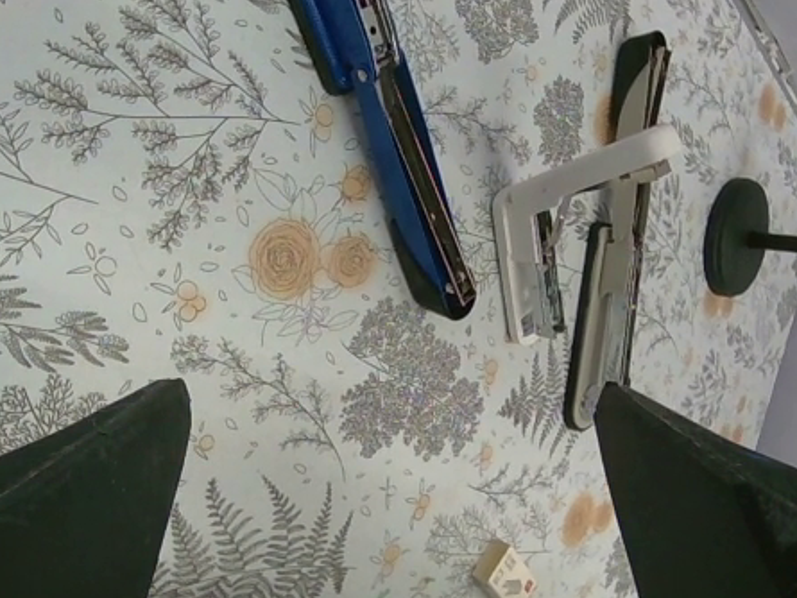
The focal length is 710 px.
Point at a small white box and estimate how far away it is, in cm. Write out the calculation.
Position in the image: (504, 575)
Opposite edges: (487, 594), (522, 558)
Size in the image = sqrt((522 - 487)**2 + (594 - 558)**2) = 50 px
Real size ~ 3.6 cm
Depth = focal length * real size / size in the image = 710 * 3.6 / 50 = 51.1 cm
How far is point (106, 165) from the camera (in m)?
0.272
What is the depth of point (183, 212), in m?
0.297
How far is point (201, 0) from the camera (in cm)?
28.6
